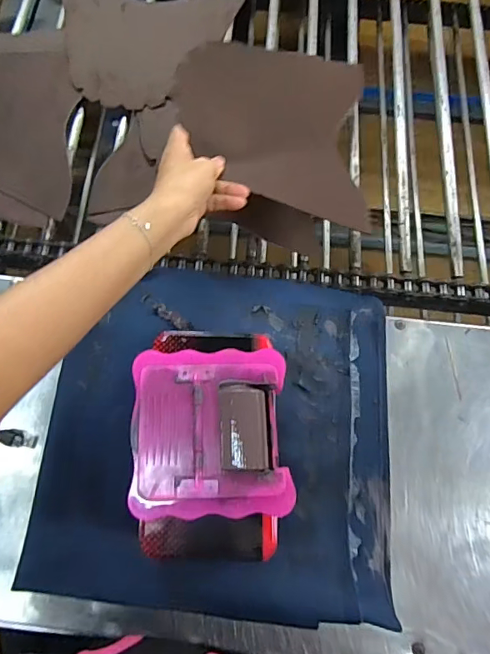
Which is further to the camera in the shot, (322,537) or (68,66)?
(68,66)

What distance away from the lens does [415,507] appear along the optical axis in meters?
0.455

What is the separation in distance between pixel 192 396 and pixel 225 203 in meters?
0.212

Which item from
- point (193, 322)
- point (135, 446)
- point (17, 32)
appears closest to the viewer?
point (135, 446)

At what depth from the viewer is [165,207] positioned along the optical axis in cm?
38.0

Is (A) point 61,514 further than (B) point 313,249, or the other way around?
(B) point 313,249

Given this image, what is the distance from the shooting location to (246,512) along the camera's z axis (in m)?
0.319

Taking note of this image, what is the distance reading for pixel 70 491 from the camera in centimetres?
42.4

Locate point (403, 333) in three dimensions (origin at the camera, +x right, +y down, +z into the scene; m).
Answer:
(0.159, 0.004, 0.496)

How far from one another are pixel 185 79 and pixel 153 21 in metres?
0.203

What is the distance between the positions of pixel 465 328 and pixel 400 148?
0.768ft

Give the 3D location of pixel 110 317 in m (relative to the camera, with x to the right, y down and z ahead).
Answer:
(-0.134, -0.011, 0.461)

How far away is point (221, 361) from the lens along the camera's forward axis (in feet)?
1.112

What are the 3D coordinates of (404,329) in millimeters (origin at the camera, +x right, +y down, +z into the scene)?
(161, 0, 498)

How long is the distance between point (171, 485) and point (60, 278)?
159 mm

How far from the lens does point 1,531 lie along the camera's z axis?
0.414 meters

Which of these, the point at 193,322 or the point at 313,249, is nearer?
the point at 193,322

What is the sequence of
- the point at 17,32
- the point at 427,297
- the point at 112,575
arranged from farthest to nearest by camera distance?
the point at 17,32 → the point at 427,297 → the point at 112,575

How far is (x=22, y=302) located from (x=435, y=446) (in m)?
0.385

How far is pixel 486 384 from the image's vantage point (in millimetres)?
490

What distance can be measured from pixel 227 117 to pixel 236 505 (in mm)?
384

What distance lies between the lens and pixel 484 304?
53.0 cm

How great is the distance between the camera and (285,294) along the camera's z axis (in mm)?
500
